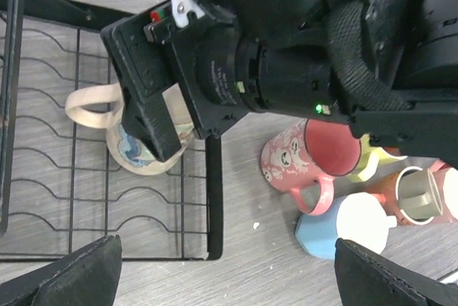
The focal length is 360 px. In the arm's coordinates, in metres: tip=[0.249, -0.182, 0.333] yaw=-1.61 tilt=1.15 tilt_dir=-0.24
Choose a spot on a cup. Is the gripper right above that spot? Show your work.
Cup: pixel (310, 155)
Going straight down, the gripper lands at: (124, 272)
Offset right in the image ≈ 0.194 m
Offset up in the image ≈ 0.139 m
Image right, in the arm's axes = (cos(yaw), sin(yaw)) = (cos(-1.61), sin(-1.61)) = (-0.039, -0.999)
Image up, in the arm's axes = (-sin(yaw), cos(yaw)) = (0.999, -0.039)
Move = offset right × image right + offset up × image up = 0.194 × (-0.039, -0.999) + 0.139 × (0.999, -0.039) = (0.131, -0.199) m
Goal = tip + move = (0.249, -0.182) + (0.131, -0.199) = (0.380, -0.381) m
Distance to move = √(0.131² + (-0.199)²) = 0.238 m
Lined up (within 0.02 m)? 0.238 ≥ 0.02, so no
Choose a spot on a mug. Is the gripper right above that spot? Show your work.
Mug: pixel (355, 220)
Going straight down, the gripper lands at: (124, 272)
Offset right in the image ≈ 0.254 m
Offset up in the image ≈ 0.063 m
Image right, in the arm's axes = (cos(yaw), sin(yaw)) = (cos(-1.61), sin(-1.61)) = (-0.039, -0.999)
Image up, in the arm's axes = (-sin(yaw), cos(yaw)) = (0.999, -0.039)
Move = offset right × image right + offset up × image up = 0.254 × (-0.039, -0.999) + 0.063 × (0.999, -0.039) = (0.053, -0.256) m
Goal = tip + move = (0.249, -0.182) + (0.053, -0.256) = (0.302, -0.438) m
Distance to move = √(0.053² + (-0.256)²) = 0.261 m
Lined up (within 0.02 m)? 0.261 ≥ 0.02, so no
